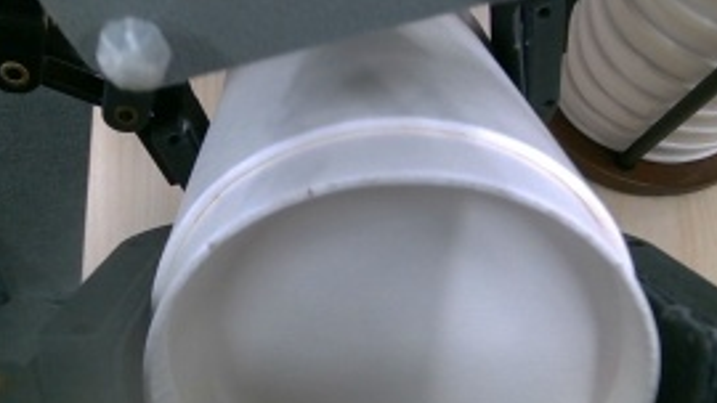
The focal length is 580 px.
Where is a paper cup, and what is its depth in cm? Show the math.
Location: (402, 367)
Edges: (146, 360), (620, 244)
Size in the image = sqrt((620 - 146)**2 + (360 - 244)**2) = 488 px
Physical size ~ 5.8 cm
Distance = focal length * physical size / size in the image = 580 * 5.8 / 488 = 6.9 cm
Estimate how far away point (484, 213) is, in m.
0.066
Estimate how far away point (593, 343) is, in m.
0.073
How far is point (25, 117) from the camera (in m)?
0.370
